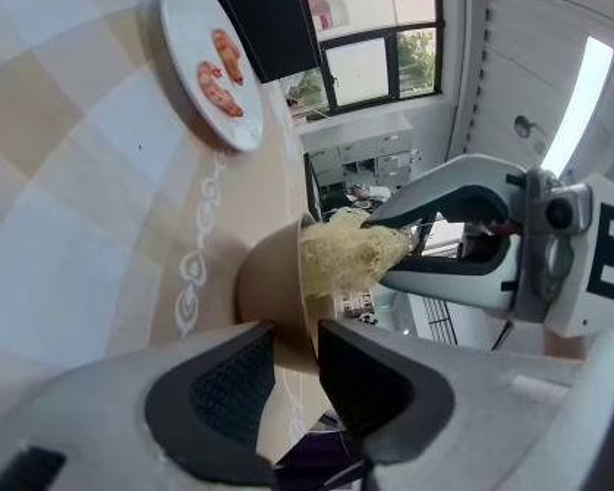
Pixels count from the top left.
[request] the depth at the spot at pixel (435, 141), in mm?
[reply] 2923 mm
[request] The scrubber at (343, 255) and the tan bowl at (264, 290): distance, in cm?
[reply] 4.6 cm
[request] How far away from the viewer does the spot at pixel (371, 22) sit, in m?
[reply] 1.750 m
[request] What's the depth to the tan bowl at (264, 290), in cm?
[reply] 11.8 cm
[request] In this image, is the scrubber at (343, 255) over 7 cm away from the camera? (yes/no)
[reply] Yes
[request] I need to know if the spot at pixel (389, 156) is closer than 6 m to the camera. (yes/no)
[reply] Yes
